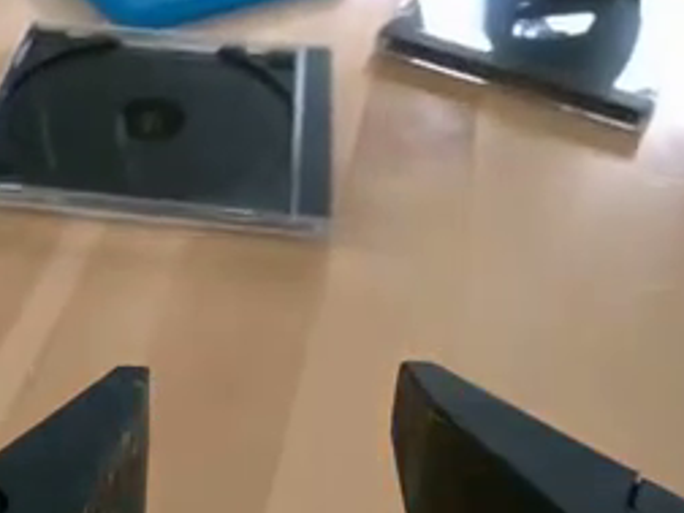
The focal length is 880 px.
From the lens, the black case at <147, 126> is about 36 cm away.
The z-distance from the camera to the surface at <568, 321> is 32 cm.
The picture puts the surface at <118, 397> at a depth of 9 cm.
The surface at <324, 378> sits 28 cm from the camera.
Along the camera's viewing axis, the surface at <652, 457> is 28 cm out.
